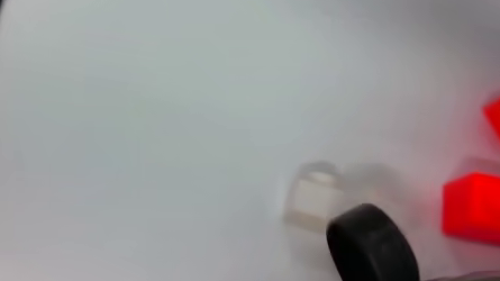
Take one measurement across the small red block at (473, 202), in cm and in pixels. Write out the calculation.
Physical size: about 2.1 cm
Edge pixels: (473, 173), (473, 239)
Size in the image = 239 - 173 = 66 px
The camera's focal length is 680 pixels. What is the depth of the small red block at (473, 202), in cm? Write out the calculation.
Depth = focal length * physical size / size in the image = 680 * 2.1 / 66 = 21.6 cm
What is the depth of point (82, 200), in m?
0.21
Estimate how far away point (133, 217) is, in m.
0.21
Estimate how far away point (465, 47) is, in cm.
23.3
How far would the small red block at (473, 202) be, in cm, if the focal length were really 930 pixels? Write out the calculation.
Depth = focal length * physical size / size in the image = 930 * 2.1 / 66 = 29.6 cm
